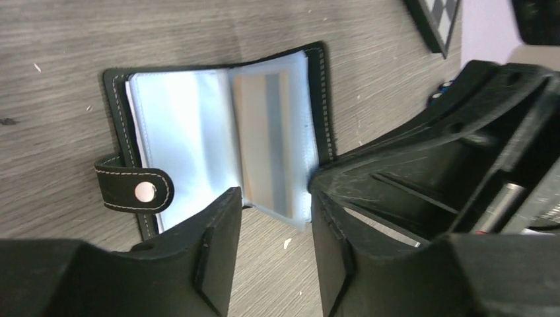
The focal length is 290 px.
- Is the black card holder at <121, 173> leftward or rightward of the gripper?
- left
